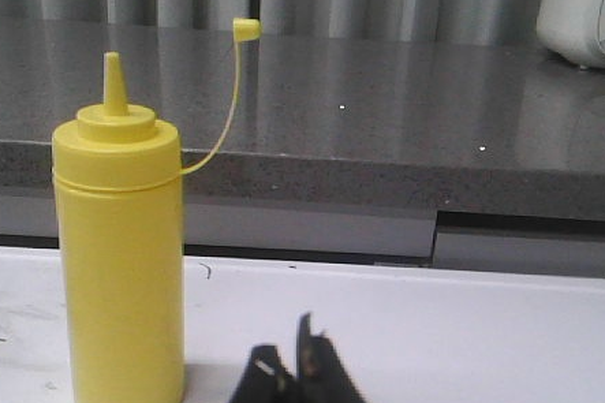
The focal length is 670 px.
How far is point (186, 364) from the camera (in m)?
0.43
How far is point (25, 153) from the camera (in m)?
0.53
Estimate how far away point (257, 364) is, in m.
0.10
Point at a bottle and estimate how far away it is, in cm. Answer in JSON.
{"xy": [116, 171], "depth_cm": 30.9}
